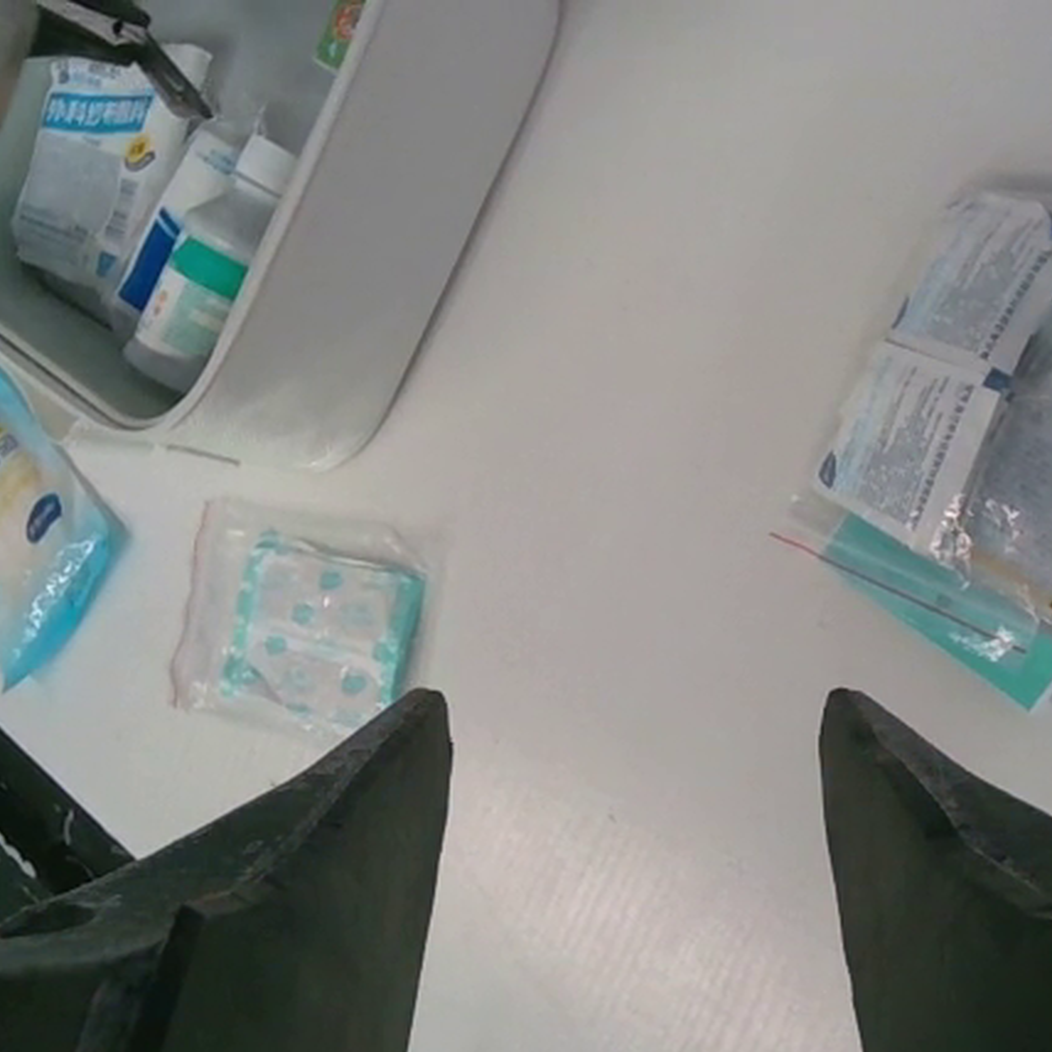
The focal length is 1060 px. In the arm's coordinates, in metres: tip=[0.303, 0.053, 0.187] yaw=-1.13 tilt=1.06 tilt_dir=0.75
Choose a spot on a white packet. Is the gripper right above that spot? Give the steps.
White packet: pixel (111, 136)
Spot straight below the gripper: (931, 700)
Gap right in the image ≈ -0.344 m
Gap up in the image ≈ 0.246 m
Image right, in the arm's axes = (cos(yaw), sin(yaw)) = (cos(-1.13), sin(-1.13)) = (0.427, -0.904)
Image up, in the arm's axes = (-sin(yaw), cos(yaw)) = (0.904, 0.427)
Move = gap right × image right + gap up × image up = -0.344 × (0.427, -0.904) + 0.246 × (0.904, 0.427) = (0.075, 0.416) m
Goal = tip + move = (0.303, 0.053) + (0.075, 0.416) = (0.378, 0.469) m
Distance to move = √(0.075² + 0.416²) = 0.423 m
Lined up (within 0.02 m)? 0.423 ≥ 0.02, so no
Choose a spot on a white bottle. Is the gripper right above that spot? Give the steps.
White bottle: pixel (170, 350)
Spot straight below the gripper: (931, 700)
Gap right in the image ≈ -0.266 m
Gap up in the image ≈ 0.130 m
Image right, in the arm's axes = (cos(yaw), sin(yaw)) = (cos(-1.13), sin(-1.13)) = (0.427, -0.904)
Image up, in the arm's axes = (-sin(yaw), cos(yaw)) = (0.904, 0.427)
Move = gap right × image right + gap up × image up = -0.266 × (0.427, -0.904) + 0.130 × (0.904, 0.427) = (0.004, 0.296) m
Goal = tip + move = (0.303, 0.053) + (0.004, 0.296) = (0.307, 0.349) m
Distance to move = √(0.004² + 0.296²) = 0.296 m
Lined up (within 0.02 m)? 0.296 ≥ 0.02, so no
